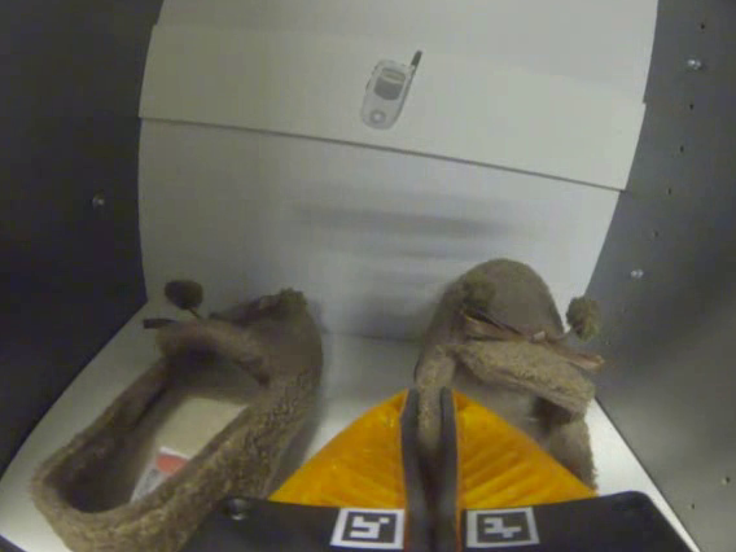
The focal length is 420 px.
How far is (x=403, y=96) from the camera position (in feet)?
0.756

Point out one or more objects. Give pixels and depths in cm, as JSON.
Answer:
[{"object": "small phone-shaped sticker", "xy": [388, 90], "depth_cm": 22.9}, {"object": "white cabinet floor", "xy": [359, 379], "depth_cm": 26.1}]

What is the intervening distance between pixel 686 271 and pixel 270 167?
0.254 m

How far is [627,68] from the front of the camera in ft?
0.703

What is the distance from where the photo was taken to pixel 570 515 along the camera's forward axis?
0.064m

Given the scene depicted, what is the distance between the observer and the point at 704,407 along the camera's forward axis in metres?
0.151

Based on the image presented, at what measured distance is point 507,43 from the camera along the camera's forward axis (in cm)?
21.3

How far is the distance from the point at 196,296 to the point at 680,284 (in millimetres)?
263

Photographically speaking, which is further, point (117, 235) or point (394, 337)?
point (394, 337)

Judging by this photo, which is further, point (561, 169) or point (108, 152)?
point (561, 169)

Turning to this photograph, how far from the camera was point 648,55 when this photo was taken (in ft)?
0.683

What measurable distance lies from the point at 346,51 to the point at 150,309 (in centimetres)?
25.0

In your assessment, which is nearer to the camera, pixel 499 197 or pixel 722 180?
pixel 722 180

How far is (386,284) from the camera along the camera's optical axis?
11.40 inches

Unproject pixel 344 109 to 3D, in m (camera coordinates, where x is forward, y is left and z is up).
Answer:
(0.235, 0.017, 0.112)

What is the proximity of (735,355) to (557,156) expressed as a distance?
178 mm

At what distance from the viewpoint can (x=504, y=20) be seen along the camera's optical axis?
20.6cm

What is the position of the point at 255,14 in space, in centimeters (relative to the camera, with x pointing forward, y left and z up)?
(20.7, 7.7, 17.7)
